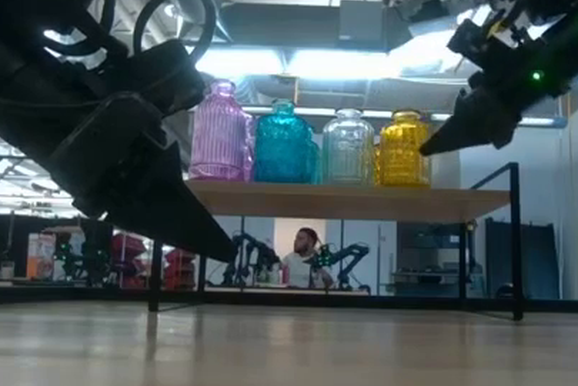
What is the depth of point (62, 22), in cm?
26.1
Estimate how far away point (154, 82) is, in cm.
28.0
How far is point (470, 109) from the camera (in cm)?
40.3
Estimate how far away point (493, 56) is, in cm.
43.5
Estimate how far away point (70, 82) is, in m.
0.268
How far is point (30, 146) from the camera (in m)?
0.264
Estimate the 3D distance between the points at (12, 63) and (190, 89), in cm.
9.6
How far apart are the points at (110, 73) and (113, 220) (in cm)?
9.2
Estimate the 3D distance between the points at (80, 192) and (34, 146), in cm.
8.9
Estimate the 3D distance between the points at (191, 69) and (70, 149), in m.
0.112
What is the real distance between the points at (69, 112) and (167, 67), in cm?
6.2
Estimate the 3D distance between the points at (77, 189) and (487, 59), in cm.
38.2
